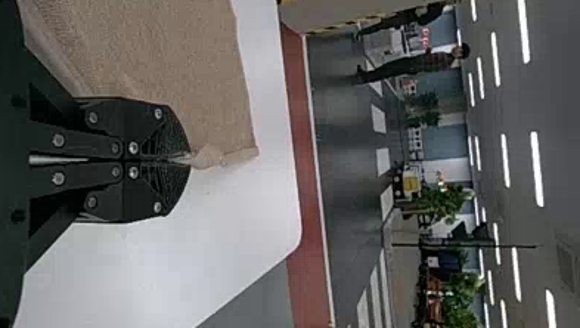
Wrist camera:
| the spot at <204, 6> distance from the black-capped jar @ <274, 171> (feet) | No black-capped jar in view |
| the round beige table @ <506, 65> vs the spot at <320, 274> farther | No round beige table visible |
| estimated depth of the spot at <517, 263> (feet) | 23.1 |
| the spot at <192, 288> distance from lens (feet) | 1.1 |
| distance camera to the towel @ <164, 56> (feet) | 1.1 |
